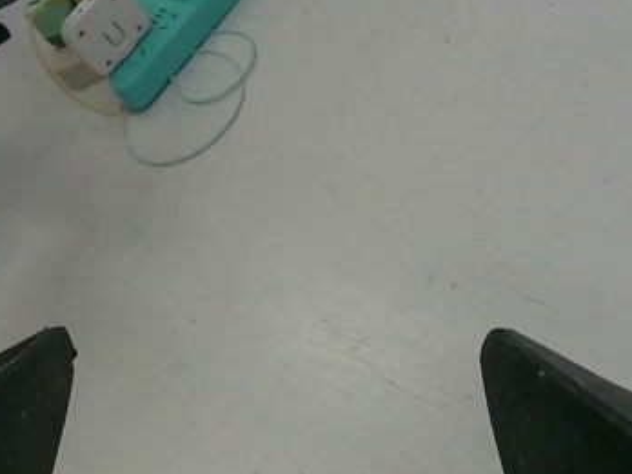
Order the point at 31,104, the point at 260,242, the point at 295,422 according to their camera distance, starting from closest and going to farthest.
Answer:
the point at 295,422, the point at 260,242, the point at 31,104

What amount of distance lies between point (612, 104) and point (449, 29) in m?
0.134

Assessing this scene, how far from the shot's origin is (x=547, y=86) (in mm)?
466

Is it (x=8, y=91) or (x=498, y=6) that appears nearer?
(x=498, y=6)

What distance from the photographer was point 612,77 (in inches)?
17.70

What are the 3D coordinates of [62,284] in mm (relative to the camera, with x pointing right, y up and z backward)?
(-205, -38, -568)

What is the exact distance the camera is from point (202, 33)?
61.8 cm

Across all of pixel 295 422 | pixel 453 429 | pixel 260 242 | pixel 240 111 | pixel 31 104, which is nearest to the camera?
pixel 453 429

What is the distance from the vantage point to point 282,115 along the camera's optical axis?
551 mm

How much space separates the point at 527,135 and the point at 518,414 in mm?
355

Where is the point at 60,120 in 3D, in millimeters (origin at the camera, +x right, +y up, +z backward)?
(-241, 110, -666)

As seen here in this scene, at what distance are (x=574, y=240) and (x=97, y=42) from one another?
0.394 metres

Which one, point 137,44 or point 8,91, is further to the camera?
point 8,91

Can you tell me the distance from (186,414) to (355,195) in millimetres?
185

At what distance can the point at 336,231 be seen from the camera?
0.482m

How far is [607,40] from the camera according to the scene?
463 millimetres

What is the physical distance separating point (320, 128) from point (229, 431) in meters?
0.226

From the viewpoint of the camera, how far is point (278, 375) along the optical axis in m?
0.451

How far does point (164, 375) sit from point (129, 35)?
0.285 meters

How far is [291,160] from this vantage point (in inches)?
20.74

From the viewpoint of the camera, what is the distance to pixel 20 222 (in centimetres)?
62.4

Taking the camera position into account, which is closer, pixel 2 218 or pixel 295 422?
pixel 295 422

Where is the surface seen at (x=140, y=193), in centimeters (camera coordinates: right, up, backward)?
(-14.3, 3.5, -57.7)
